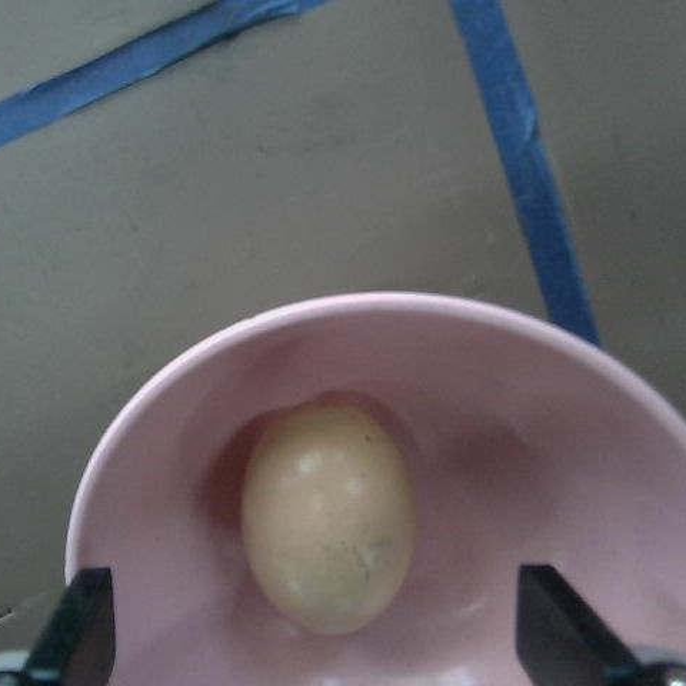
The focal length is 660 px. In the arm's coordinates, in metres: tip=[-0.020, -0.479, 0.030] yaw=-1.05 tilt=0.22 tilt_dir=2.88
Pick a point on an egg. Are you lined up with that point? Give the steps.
Egg: at (327, 518)
Where the gripper would land: (310, 582)
Gap right in the image ≈ 0.004 m
Gap up in the image ≈ 0.019 m
Image right, in the arm's axes = (cos(yaw), sin(yaw)) = (cos(-1.05), sin(-1.05)) = (0.498, -0.867)
Image up, in the arm's axes = (-sin(yaw), cos(yaw)) = (0.867, 0.498)
Move = gap right × image right + gap up × image up = 0.004 × (0.498, -0.867) + 0.019 × (0.867, 0.498) = (0.018, 0.006) m
Target = tip + move = (-0.020, -0.479) + (0.018, 0.006) = (-0.002, -0.473) m
Distance to move = √(0.018² + 0.006²) = 0.019 m
Lined up (within 0.02 m)? 0.019 < 0.02, so yes
